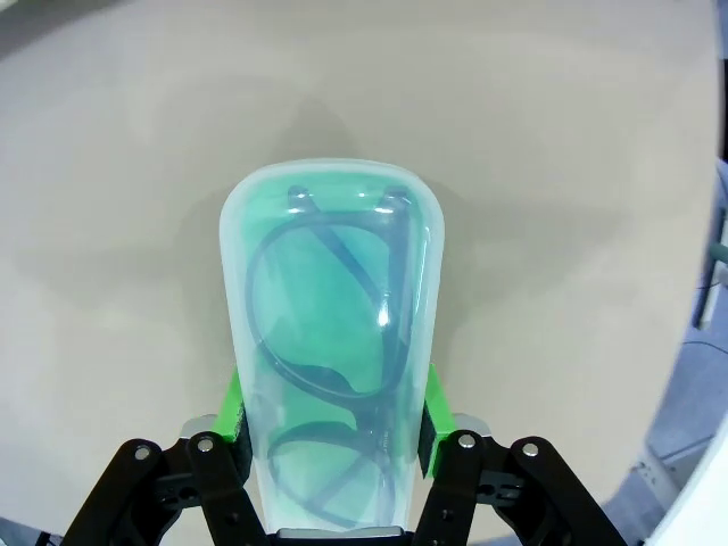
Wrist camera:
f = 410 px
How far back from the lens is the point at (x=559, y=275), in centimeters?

16.6

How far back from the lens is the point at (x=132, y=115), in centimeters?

12.7

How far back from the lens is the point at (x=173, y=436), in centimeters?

18.7

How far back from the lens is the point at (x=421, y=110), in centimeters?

13.6

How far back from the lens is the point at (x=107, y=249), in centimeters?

14.7

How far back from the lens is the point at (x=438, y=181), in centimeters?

14.7

